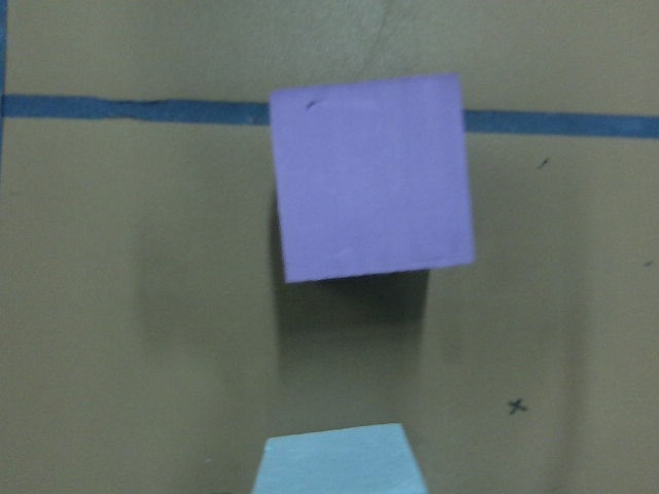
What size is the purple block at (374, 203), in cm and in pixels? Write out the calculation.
True size ~ 6.3 cm
Opposite edges: (363, 82), (381, 273)
Size in pixels = sqrt((381 - 363)**2 + (273 - 82)**2) = 192 px
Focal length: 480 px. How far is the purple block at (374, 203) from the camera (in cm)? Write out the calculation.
Distance = focal length * true size / size in pixels = 480 * 6.3 / 192 = 15.8 cm
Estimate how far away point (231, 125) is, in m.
0.219
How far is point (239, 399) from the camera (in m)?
0.218
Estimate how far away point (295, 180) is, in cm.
15.8
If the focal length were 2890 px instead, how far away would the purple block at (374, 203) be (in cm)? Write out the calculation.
Distance = focal length * true size / size in pixels = 2890 * 6.3 / 192 = 94.8 cm
